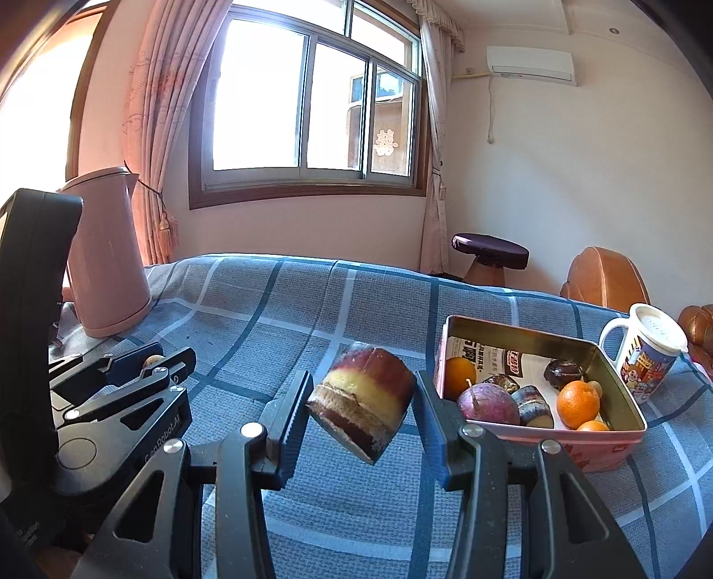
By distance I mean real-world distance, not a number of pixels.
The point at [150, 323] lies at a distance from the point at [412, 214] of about two hundred twelve centimetres.
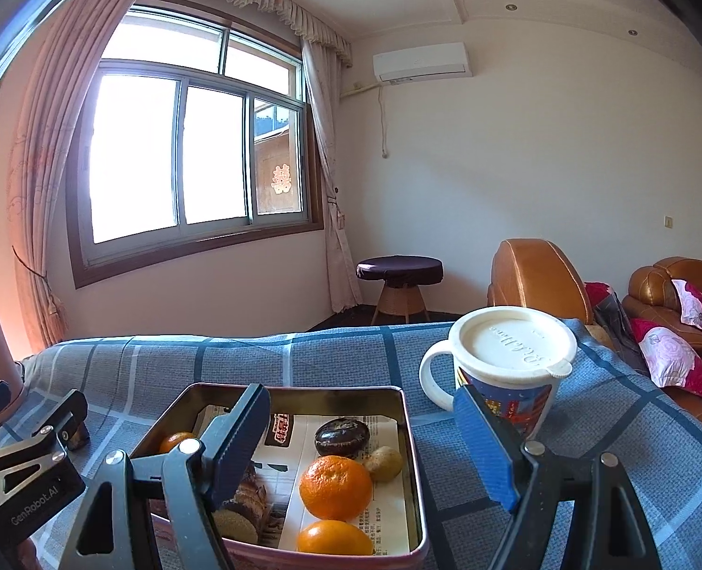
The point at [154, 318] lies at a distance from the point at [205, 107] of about one hundred twenty-four centimetres.
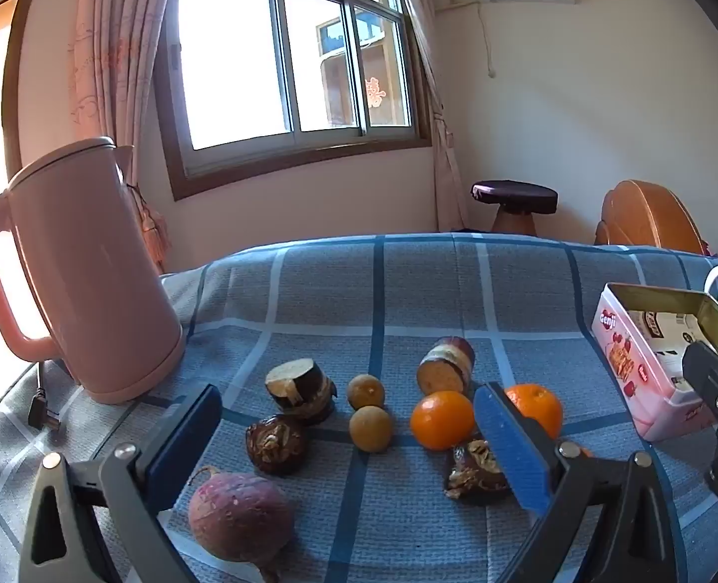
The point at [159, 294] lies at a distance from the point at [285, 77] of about one hundred thirty centimetres.
